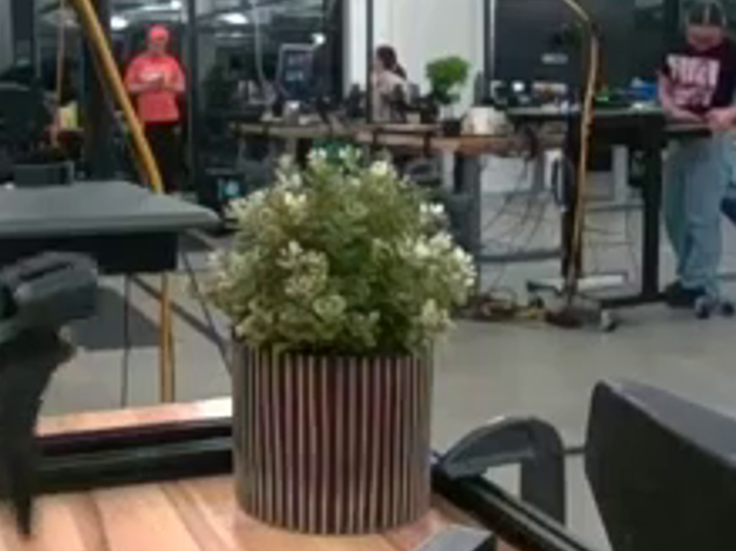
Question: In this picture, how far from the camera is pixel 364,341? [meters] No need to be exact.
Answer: ~0.7 m

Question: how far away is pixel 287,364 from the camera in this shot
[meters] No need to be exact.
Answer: ~0.7 m

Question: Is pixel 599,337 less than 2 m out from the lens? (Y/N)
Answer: N

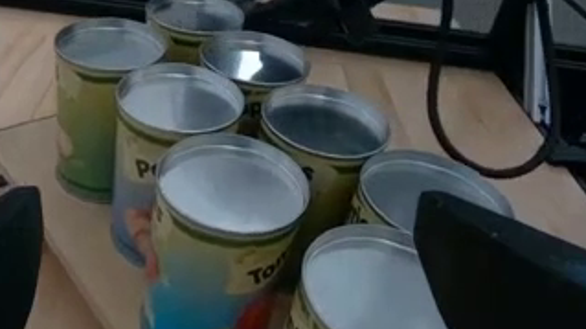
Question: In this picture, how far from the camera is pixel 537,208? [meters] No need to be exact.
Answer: ~0.6 m

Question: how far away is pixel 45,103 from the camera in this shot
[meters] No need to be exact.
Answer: ~0.5 m

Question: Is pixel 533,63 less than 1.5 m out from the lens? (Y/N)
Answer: Y

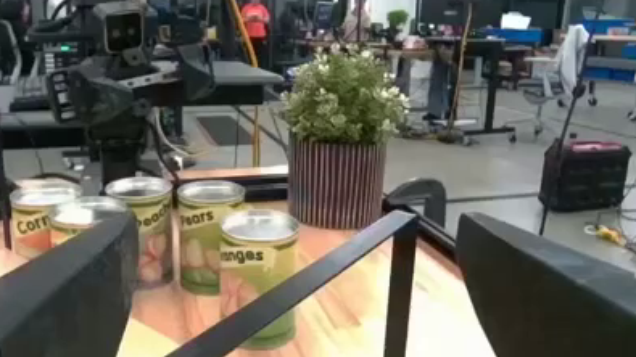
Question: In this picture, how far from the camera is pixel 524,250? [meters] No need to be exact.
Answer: ~0.1 m

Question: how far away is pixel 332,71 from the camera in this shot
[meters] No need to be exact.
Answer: ~0.7 m

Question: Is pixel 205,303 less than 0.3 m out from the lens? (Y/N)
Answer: N

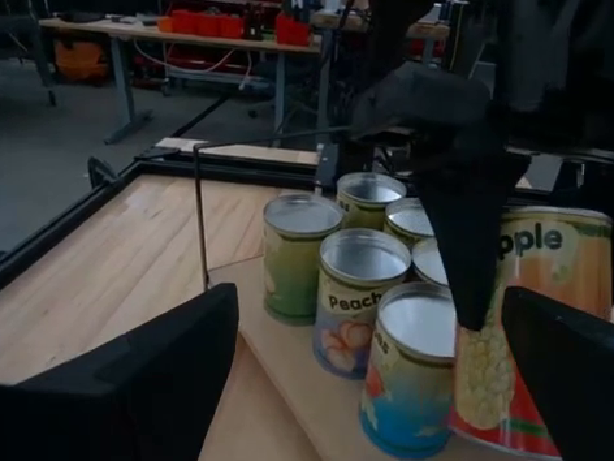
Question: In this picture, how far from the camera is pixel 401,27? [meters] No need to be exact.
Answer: ~0.5 m

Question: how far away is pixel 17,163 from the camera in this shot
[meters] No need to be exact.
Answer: ~2.9 m

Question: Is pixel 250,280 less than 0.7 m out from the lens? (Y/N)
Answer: Y

